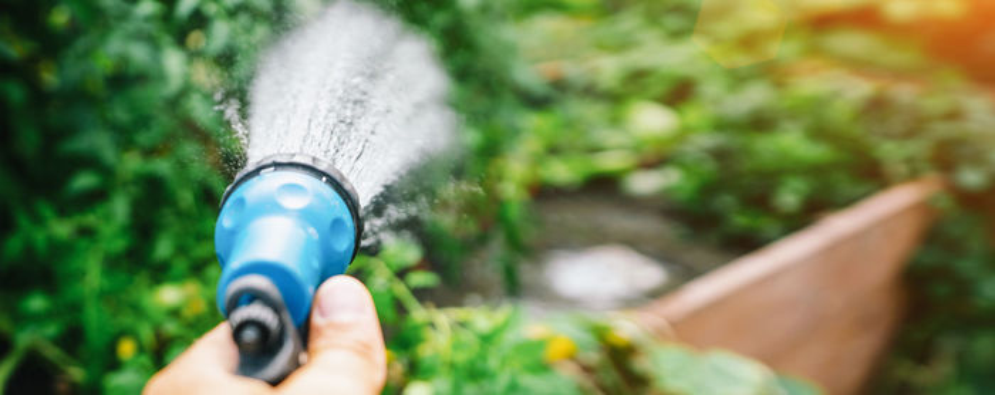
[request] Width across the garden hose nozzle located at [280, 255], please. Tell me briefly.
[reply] Approximately 5.2 cm.
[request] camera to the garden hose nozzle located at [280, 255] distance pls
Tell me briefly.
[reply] Estimated at 34.0 cm.
